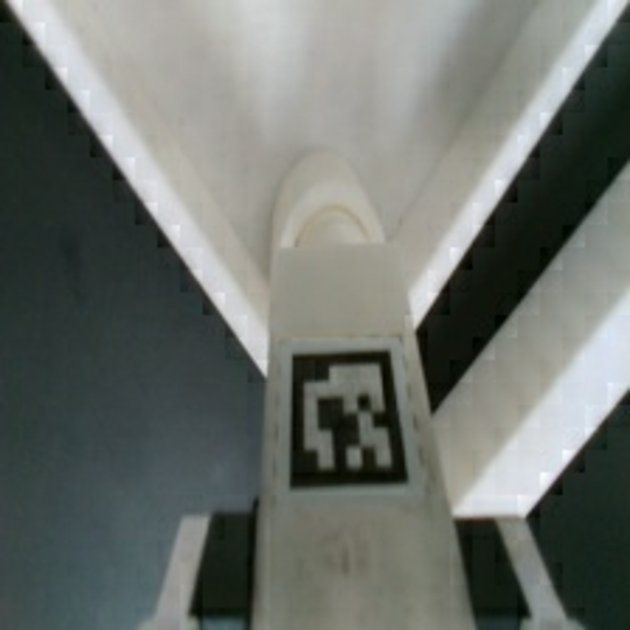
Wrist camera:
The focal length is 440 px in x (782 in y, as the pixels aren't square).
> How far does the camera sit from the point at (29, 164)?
It's 13.7 cm away.
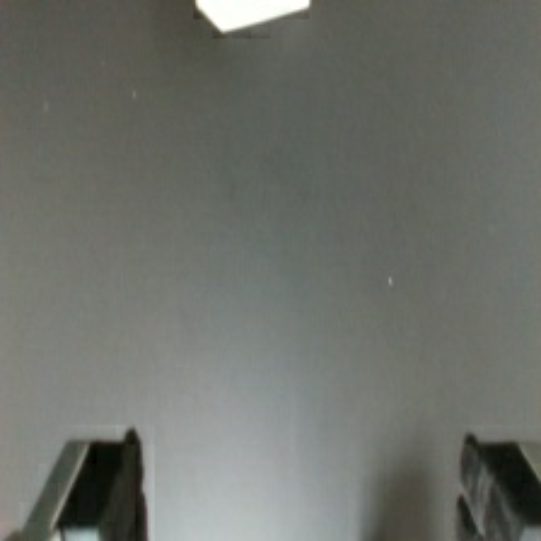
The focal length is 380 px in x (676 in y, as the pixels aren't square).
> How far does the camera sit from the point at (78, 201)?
It's 14.4 cm away.
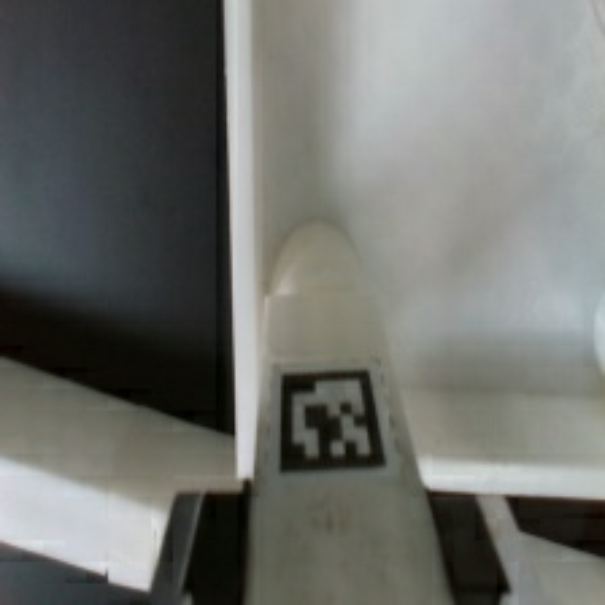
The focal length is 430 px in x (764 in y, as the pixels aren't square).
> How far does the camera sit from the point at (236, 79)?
It's 10.8 cm away.
